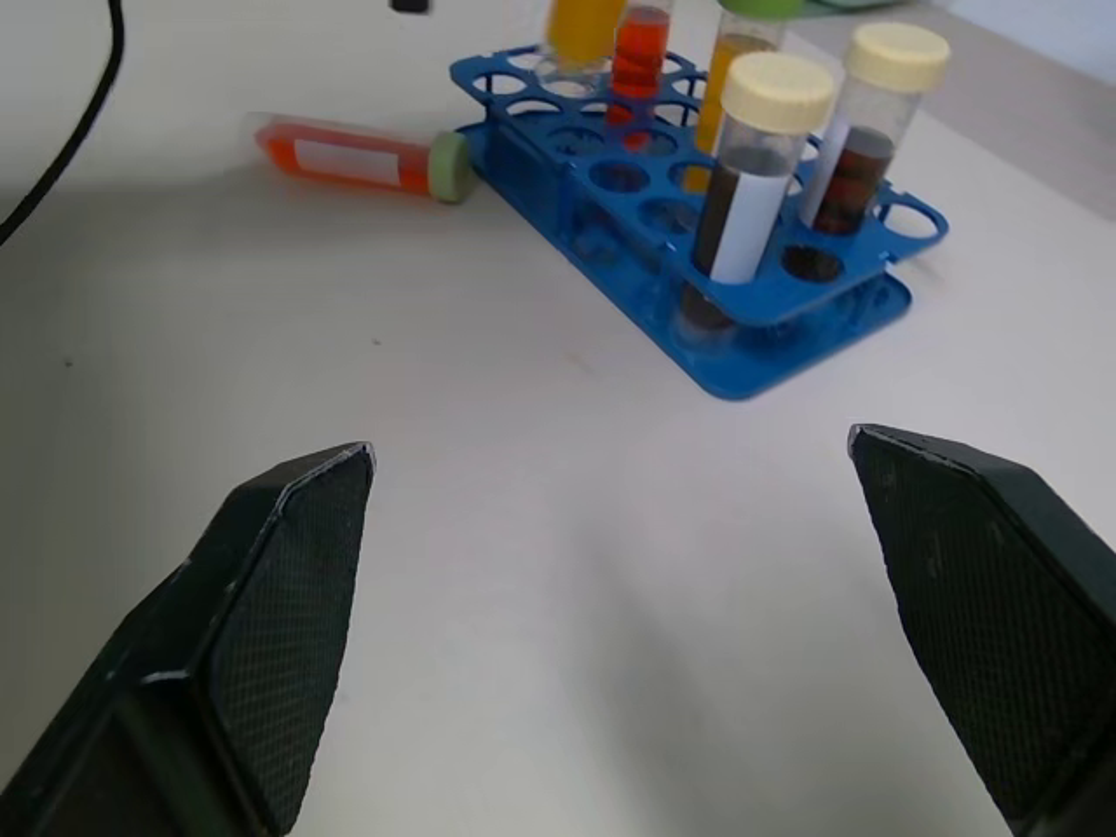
Question: How far into the scene is the green cap @ 450,173, counting from the camera?
Answer: About 34.9 cm.

Question: What is the real-world size of the green cap @ 450,173 at its longest?
Answer: About 3.4 cm.

